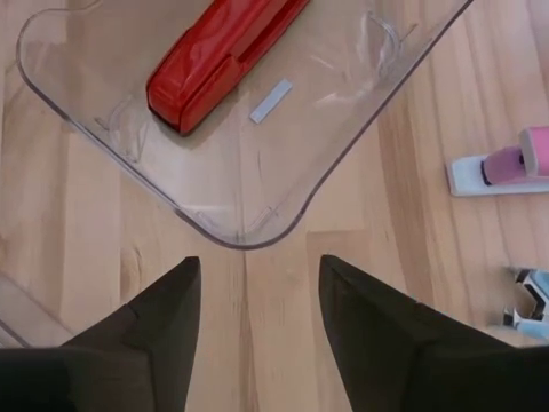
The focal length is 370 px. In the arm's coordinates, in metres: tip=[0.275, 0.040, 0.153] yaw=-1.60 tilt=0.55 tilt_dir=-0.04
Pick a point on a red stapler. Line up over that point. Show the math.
Red stapler: pixel (222, 46)
Going straight down, the gripper lands at: (240, 276)
Error right in the image ≈ -0.014 m
Error up in the image ≈ 0.148 m
Image right, in the arm's axes = (cos(yaw), sin(yaw)) = (cos(-1.60), sin(-1.60)) = (-0.029, -1.000)
Image up, in the arm's axes = (-sin(yaw), cos(yaw)) = (1.000, -0.029)
Move = error right × image right + error up × image up = -0.014 × (-0.029, -1.000) + 0.148 × (1.000, -0.029) = (0.148, 0.010) m
New position = tip + move = (0.275, 0.040) + (0.148, 0.010) = (0.423, 0.050) m
Length of the move = √(0.148² + 0.010²) = 0.148 m
Lined up already (within 0.02 m)? 0.148 ≥ 0.02, so no
